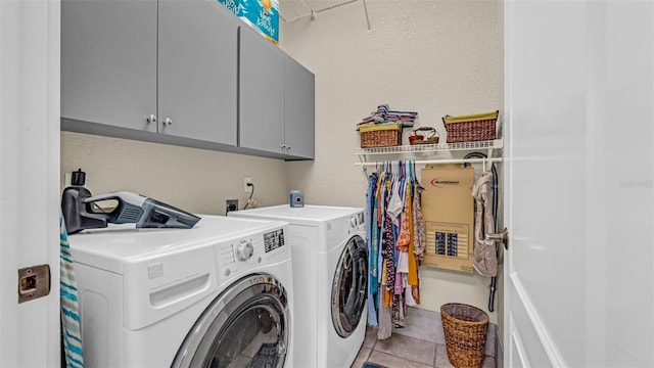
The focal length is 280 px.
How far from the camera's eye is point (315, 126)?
2.57 metres

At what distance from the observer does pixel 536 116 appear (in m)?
0.64

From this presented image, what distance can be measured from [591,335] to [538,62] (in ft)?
1.78

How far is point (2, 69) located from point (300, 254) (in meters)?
1.23

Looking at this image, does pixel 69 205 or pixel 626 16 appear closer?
pixel 626 16

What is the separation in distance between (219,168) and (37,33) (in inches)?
60.4

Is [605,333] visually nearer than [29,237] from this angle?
Yes

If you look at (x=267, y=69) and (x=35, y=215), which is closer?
(x=35, y=215)

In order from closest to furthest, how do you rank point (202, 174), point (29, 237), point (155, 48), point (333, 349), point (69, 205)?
point (29, 237), point (69, 205), point (155, 48), point (333, 349), point (202, 174)

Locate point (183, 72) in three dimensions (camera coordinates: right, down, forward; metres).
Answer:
(-0.69, -0.54, 1.36)

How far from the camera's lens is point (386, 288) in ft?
6.32

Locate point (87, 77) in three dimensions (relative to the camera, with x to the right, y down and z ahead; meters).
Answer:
(-0.87, -0.39, 1.03)

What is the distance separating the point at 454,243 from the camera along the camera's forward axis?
78.7 inches

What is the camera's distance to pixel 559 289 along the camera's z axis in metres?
0.51

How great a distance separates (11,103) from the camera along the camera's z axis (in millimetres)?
473

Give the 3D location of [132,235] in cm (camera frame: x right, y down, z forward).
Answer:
(-71, 19, 103)

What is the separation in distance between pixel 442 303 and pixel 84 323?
2121mm

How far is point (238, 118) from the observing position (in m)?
1.69

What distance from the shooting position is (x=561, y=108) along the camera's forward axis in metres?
0.50

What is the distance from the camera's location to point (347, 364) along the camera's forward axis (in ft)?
5.86

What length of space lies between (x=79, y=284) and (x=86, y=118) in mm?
605

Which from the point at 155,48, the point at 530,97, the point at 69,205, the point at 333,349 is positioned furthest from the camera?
the point at 333,349

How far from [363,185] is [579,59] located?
6.45 feet
